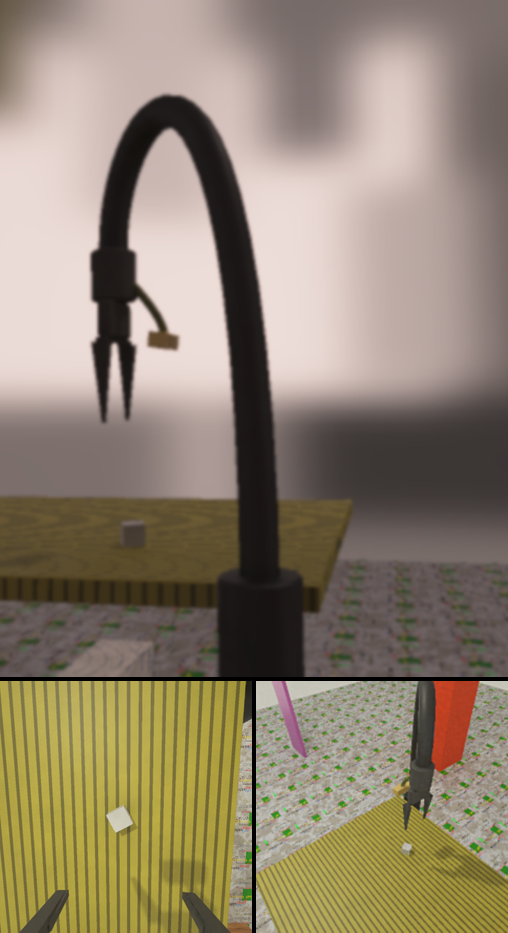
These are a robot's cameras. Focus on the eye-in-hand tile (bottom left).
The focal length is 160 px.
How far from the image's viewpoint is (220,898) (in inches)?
11.70

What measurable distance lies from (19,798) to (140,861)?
0.240 m

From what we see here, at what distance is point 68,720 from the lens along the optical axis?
0.867 feet

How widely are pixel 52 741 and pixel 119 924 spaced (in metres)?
0.352

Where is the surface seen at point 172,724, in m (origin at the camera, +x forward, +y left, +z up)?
(0.264, -0.075, 0.134)

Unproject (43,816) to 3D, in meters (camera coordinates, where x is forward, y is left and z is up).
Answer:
(0.283, 0.146, -0.016)

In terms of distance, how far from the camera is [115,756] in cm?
27.0

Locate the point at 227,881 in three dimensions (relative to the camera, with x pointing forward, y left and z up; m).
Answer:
(0.293, -0.183, -0.134)

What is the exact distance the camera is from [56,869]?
0.963 ft

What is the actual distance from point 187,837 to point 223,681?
0.846ft

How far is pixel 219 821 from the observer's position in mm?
281

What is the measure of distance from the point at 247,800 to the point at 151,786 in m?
1.269

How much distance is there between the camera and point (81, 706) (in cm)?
26.1

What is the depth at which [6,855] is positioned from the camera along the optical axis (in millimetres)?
291

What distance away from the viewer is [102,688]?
0.258 m

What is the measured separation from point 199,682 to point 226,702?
0.174 ft

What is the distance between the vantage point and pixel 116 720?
0.264m

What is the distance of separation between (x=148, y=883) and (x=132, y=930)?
3.94 inches
